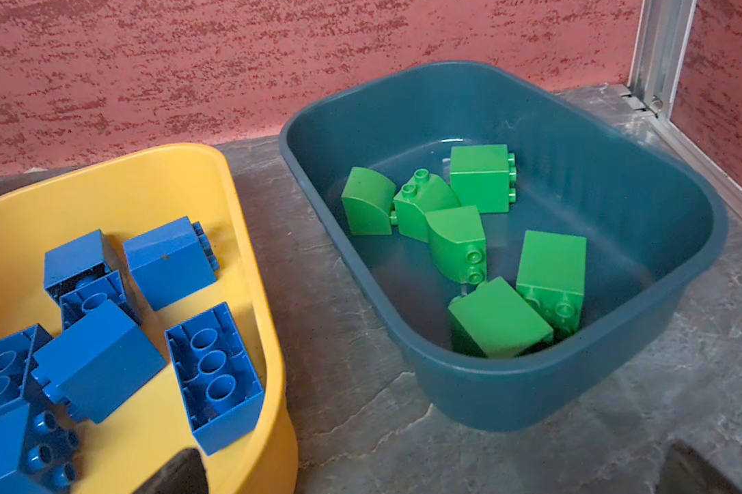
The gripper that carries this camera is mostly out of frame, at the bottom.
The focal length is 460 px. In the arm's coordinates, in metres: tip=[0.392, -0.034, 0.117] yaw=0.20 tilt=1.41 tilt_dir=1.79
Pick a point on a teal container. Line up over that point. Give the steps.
Teal container: at (598, 187)
Where the gripper would land: below the picture
Offset right in the picture ≈ 0.102 m
Offset up in the picture ≈ 0.184 m
Picture right, in the arm's axes = (cos(yaw), sin(yaw)) = (cos(0.20), sin(0.20)) = (0.980, 0.199)
Picture up, in the arm's axes = (-sin(yaw), cos(yaw)) = (-0.199, 0.980)
Move = offset right * picture right + offset up * picture up = 0.102 * (0.980, 0.199) + 0.184 * (-0.199, 0.980) = (0.063, 0.201) m
Target = tip + move = (0.392, -0.034) + (0.063, 0.201) = (0.455, 0.167) m
Length of the move = sqrt(0.063^2 + 0.201^2) = 0.211 m
Lined up to begin with (within 0.02 m)? 0.211 >= 0.02, so no
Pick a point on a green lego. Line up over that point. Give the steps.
Green lego: at (553, 258)
Where the gripper would land: below the picture
Offset right in the picture ≈ 0.061 m
Offset up in the picture ≈ 0.128 m
Picture right, in the arm's axes = (cos(yaw), sin(yaw)) = (cos(0.20), sin(0.20)) = (0.980, 0.199)
Picture up, in the arm's axes = (-sin(yaw), cos(yaw)) = (-0.199, 0.980)
Move = offset right * picture right + offset up * picture up = 0.061 * (0.980, 0.199) + 0.128 * (-0.199, 0.980) = (0.034, 0.138) m
Target = tip + move = (0.392, -0.034) + (0.034, 0.138) = (0.426, 0.104) m
Length of the move = sqrt(0.034^2 + 0.138^2) = 0.142 m
Lined up to begin with (within 0.02 m)? 0.142 >= 0.02, so no
